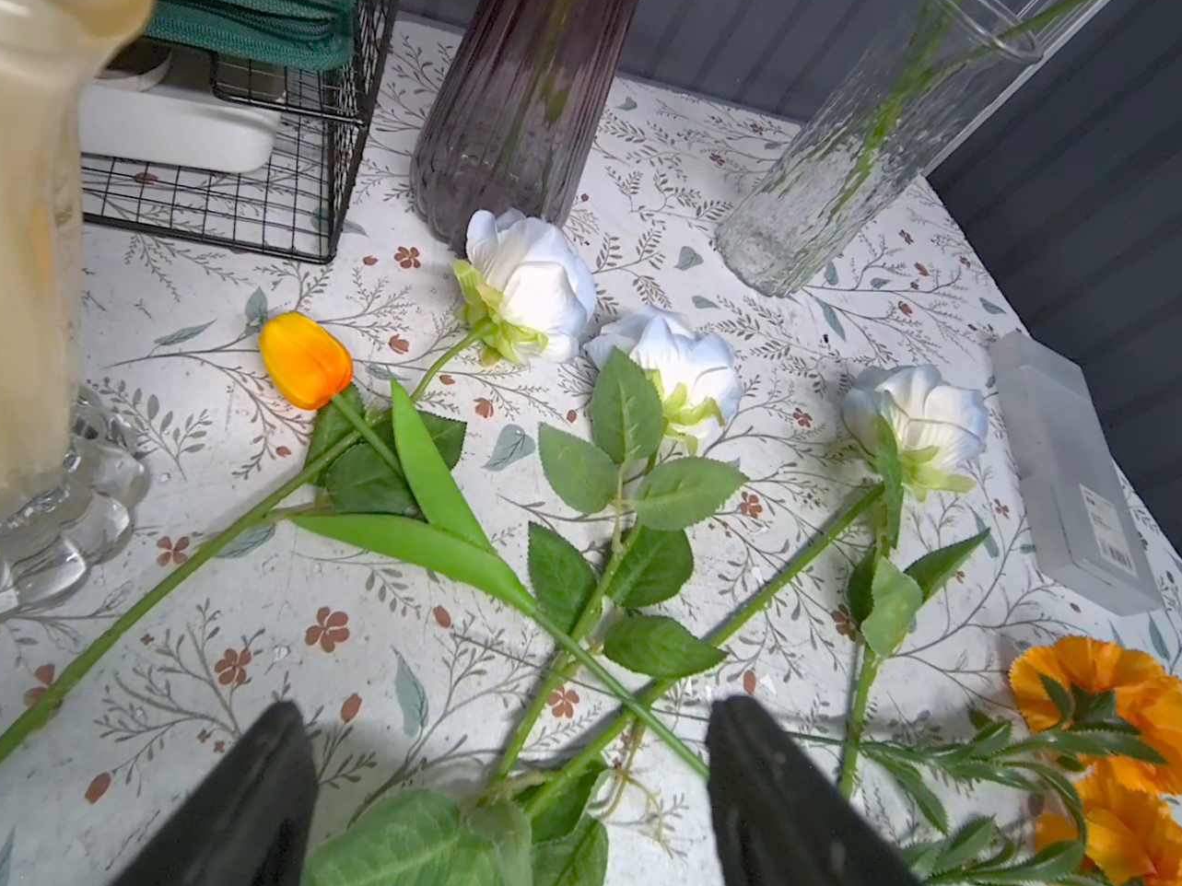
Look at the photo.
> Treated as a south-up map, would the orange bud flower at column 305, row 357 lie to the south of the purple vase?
no
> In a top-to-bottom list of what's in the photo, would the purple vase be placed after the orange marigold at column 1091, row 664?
no
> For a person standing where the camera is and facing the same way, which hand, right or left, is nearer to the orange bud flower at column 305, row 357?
left
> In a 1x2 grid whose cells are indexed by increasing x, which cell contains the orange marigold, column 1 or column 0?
column 1
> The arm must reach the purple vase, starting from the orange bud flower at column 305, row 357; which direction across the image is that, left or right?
right
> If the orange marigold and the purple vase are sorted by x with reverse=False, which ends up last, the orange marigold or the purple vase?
the orange marigold
